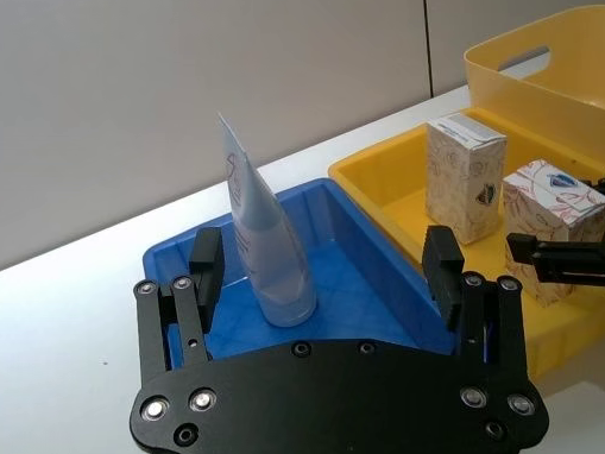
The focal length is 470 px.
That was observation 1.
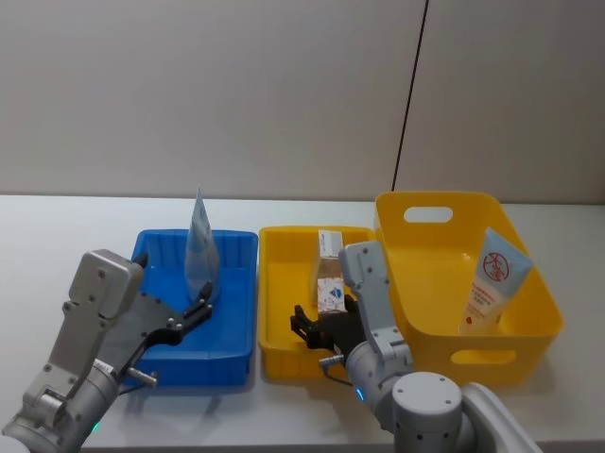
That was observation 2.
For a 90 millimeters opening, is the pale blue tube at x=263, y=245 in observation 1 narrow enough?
yes
